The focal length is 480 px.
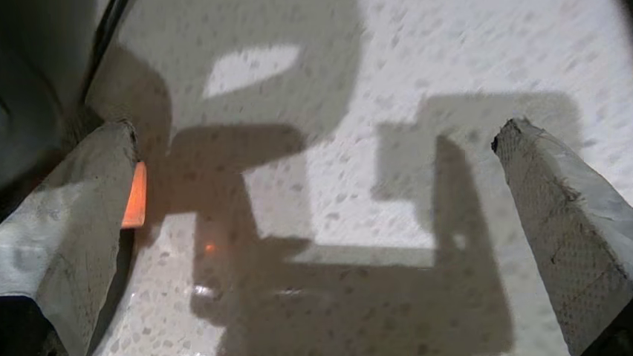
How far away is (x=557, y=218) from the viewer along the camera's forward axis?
10.1 centimetres

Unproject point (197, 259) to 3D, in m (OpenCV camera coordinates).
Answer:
(-0.040, 0.027, 0.161)

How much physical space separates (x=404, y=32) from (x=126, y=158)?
11.3cm

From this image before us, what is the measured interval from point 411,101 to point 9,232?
12.9 cm

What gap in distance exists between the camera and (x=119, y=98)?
186 millimetres

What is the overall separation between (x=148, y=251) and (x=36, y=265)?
88mm

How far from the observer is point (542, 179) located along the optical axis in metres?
0.107

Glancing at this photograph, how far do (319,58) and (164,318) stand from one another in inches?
4.19

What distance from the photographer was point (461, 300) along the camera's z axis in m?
0.148

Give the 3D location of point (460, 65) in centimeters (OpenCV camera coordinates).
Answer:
(5.0, -4.0, 17.2)

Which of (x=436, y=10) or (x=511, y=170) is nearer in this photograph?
(x=511, y=170)

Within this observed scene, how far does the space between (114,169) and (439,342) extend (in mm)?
103

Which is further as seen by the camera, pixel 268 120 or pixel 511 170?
pixel 268 120

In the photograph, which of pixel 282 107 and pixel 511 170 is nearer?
pixel 511 170

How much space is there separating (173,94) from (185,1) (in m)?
0.044

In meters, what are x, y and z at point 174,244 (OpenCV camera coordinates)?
(-0.049, 0.023, 0.163)

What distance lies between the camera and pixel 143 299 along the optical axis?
0.518ft

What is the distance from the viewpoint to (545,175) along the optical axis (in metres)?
0.106

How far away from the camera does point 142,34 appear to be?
0.193 metres

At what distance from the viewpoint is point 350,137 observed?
168 mm

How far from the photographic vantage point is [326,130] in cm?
17.0
